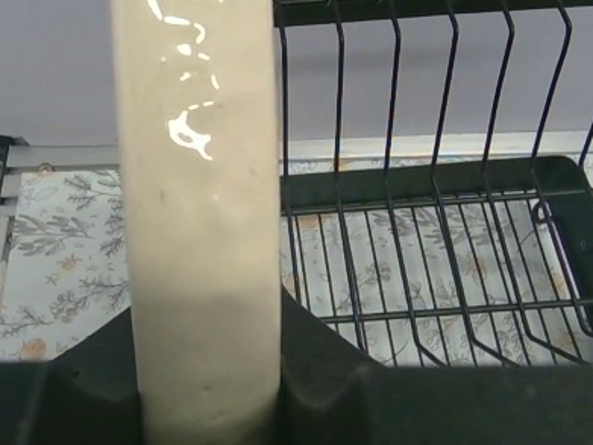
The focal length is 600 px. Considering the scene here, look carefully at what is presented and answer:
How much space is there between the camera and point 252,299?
69 mm

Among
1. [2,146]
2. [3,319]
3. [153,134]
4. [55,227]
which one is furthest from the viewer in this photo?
[2,146]

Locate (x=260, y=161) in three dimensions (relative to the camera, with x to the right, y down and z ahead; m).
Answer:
(-0.004, -0.007, 0.068)

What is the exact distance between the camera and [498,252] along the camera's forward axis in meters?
0.478

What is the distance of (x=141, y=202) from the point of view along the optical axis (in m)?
0.065

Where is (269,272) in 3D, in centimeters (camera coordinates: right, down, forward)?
(-0.3, 0.6, 7.1)

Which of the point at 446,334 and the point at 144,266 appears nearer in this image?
the point at 144,266

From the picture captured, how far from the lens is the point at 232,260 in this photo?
0.068 metres

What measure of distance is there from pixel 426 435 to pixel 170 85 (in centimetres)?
4.5

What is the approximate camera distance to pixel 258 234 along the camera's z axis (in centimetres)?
6.9

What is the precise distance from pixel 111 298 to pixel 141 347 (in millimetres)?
398

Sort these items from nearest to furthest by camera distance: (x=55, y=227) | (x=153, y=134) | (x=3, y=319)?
(x=153, y=134), (x=3, y=319), (x=55, y=227)

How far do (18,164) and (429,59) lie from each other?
35.4cm

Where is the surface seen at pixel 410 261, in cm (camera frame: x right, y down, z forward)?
(8.5, 3.0, 46.9)

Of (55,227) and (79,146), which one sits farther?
(79,146)

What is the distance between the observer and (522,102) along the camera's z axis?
49.1 centimetres

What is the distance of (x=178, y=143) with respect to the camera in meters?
0.064

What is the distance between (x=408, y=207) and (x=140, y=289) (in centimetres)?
40.4

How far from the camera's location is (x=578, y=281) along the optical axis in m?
0.435

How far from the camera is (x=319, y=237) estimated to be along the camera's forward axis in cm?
47.3

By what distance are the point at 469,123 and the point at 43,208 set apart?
365mm

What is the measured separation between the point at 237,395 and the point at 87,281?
41.0 centimetres
